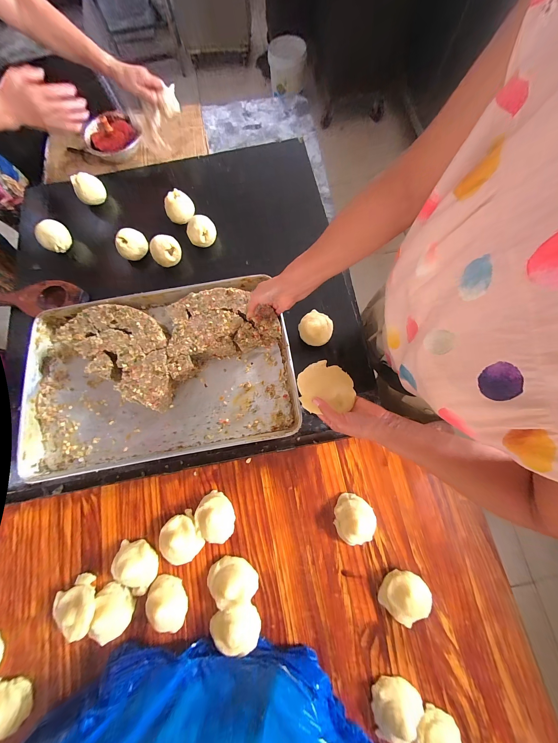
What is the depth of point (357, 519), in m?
0.44
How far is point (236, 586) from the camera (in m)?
0.42
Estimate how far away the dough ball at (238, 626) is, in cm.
42.5
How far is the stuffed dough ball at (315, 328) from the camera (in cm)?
56.8
